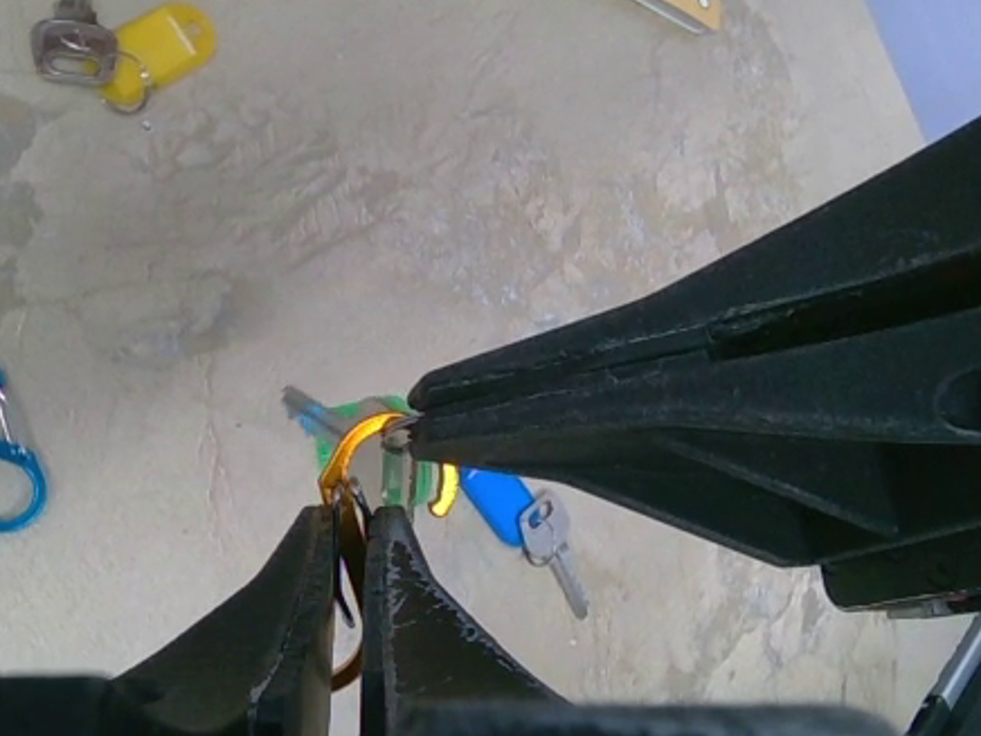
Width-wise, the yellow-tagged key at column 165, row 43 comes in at 2 cm.
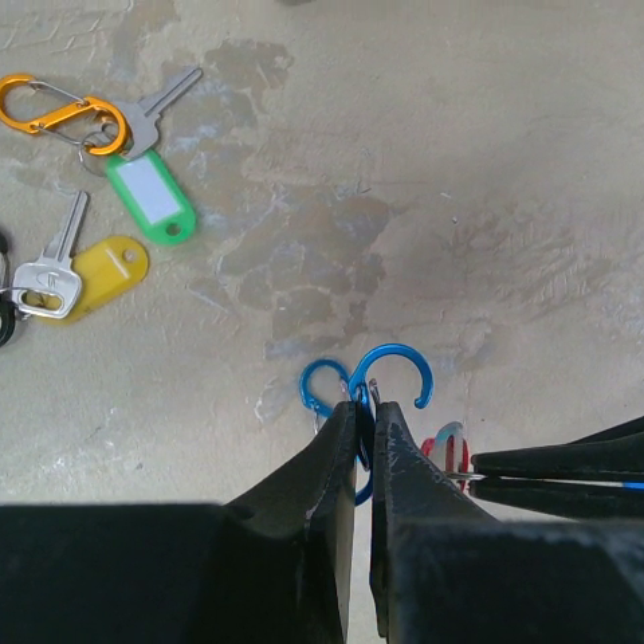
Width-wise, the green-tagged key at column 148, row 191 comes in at 2 cm.
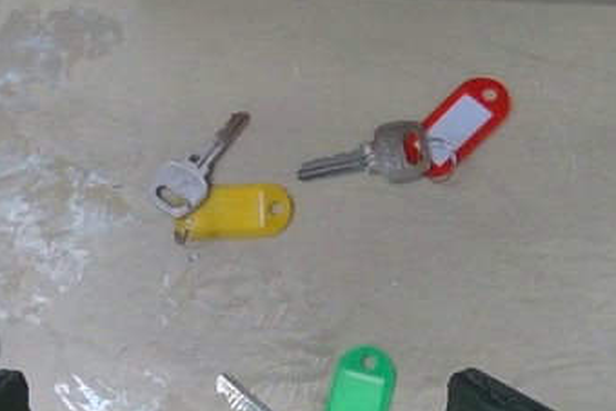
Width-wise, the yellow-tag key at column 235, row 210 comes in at 2 cm.
